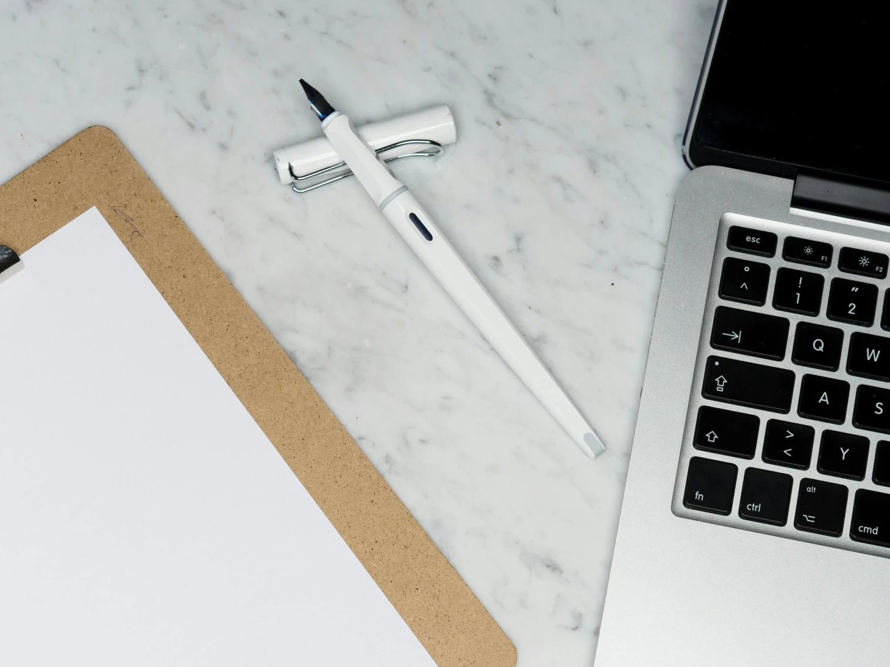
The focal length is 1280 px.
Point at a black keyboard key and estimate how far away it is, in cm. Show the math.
Pixel: (747, 384)
Edge pixels: (704, 374), (792, 394)
Size in pixels = √((792 - 704)² + (394 - 374)²) = 90 px
Physical size ≈ 2.9 cm
Depth = focal length · physical size / size in pixels = 1280 · 2.9 / 90 = 41.2 cm
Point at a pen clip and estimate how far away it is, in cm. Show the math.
Pixel: (379, 152)
Edge pixels: (291, 184), (439, 142)
Size in pixels = √((439 - 291)² + (184 - 142)²) = 154 px
Physical size ≈ 5.4 cm
Depth = focal length · physical size / size in pixels = 1280 · 5.4 / 154 = 44.9 cm
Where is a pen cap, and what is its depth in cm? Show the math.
Pixel: (372, 136)
Edge pixels: (276, 165), (453, 117)
Size in pixels = √((453 - 276)² + (165 - 117)²) = 183 px
Physical size ≈ 6.4 cm
Depth = focal length · physical size / size in pixels = 1280 · 6.4 / 183 = 44.8 cm
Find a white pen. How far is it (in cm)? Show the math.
Pixel: (449, 270)
Edge pixels: (300, 83), (598, 453)
Size in pixels = √((598 - 300)² + (453 - 83)²) = 475 px
Physical size ≈ 16.2 cm
Depth = focal length · physical size / size in pixels = 1280 · 16.2 / 475 = 43.7 cm
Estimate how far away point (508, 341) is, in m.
0.436
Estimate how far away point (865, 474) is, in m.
0.413
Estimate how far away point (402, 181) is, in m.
0.448
